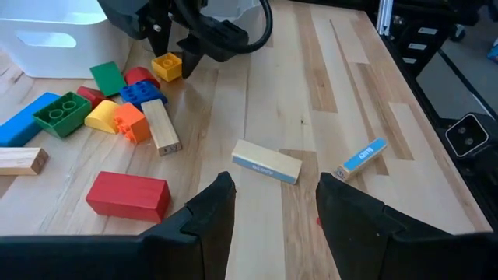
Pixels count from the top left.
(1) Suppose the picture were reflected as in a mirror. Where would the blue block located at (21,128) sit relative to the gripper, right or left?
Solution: right
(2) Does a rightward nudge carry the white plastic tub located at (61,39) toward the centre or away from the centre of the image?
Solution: toward the centre
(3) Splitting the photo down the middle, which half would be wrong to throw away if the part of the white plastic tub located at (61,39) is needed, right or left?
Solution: left
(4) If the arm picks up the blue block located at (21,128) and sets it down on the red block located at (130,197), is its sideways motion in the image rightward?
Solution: yes
